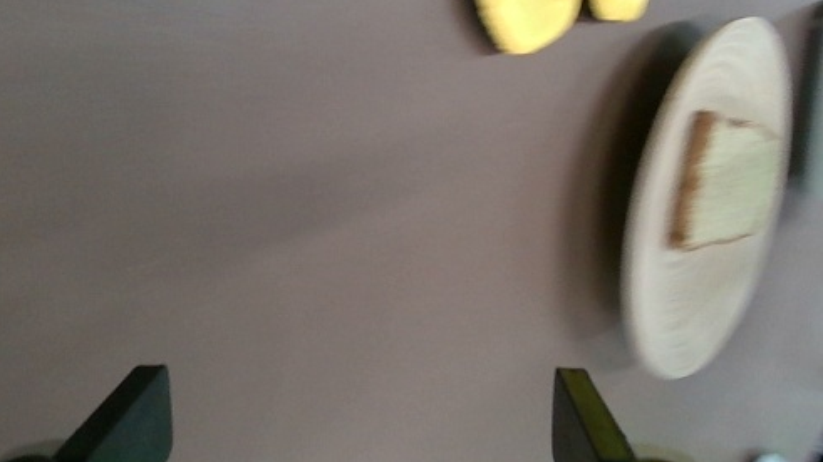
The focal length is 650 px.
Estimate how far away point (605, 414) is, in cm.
12.9
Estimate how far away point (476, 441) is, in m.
0.42
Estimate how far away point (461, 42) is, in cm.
34.2
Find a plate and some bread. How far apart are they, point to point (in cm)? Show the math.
Plate: pixel (686, 300), depth ~ 55.7 cm
Bread: pixel (729, 171), depth ~ 56.7 cm
Offset in the image plane ~ 11.9 cm
Depth offset = 56.7 - 55.7 = 1.0 cm
Total distance = sqrt(offset in the image plane**2 + depth offset**2) = sqrt(11.9**2 + 1.0**2) = 11.9 cm
